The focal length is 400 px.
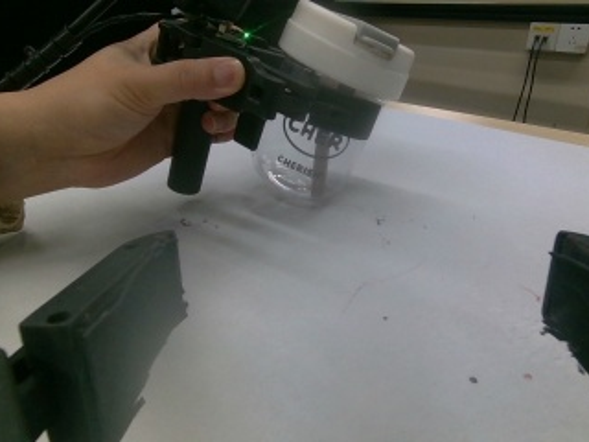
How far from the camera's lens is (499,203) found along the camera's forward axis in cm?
26.8

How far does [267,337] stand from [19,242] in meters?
0.185

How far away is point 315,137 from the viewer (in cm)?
23.9

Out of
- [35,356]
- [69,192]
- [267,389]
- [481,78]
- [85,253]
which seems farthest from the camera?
[481,78]

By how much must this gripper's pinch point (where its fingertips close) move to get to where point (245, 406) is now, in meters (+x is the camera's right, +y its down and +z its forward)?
(-0.035, 0.063, 0.039)

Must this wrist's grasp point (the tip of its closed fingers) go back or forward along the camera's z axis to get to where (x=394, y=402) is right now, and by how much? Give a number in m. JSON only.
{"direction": "forward", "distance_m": 0.035}

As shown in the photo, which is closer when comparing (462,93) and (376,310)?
(376,310)

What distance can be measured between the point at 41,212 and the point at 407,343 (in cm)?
26.6

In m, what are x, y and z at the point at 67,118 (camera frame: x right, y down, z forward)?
(-0.114, -0.051, 0.209)

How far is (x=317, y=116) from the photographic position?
22.2 centimetres

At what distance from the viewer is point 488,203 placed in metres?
0.269

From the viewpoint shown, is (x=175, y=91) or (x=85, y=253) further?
(x=85, y=253)

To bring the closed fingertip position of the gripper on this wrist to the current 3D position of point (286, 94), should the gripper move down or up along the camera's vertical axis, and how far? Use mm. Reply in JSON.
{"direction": "up", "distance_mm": 72}

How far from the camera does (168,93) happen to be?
0.207m

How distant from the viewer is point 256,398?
153 mm

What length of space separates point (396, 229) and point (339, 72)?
100 mm

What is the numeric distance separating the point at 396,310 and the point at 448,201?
0.120 metres

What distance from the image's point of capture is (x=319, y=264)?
222 millimetres

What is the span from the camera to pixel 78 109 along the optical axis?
0.679 feet

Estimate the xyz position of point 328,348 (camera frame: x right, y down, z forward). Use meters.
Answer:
(0.015, 0.055, 0.171)

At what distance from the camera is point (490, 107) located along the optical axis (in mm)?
1389

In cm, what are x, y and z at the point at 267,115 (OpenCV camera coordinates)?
(-1.3, -5.4, 20.7)

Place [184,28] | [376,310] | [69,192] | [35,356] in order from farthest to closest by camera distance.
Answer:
[69,192] > [184,28] > [376,310] > [35,356]

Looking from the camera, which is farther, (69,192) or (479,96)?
(479,96)

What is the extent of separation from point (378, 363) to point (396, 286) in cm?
5.0

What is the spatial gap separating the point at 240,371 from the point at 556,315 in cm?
12.1

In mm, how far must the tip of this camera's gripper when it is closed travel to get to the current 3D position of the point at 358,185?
198
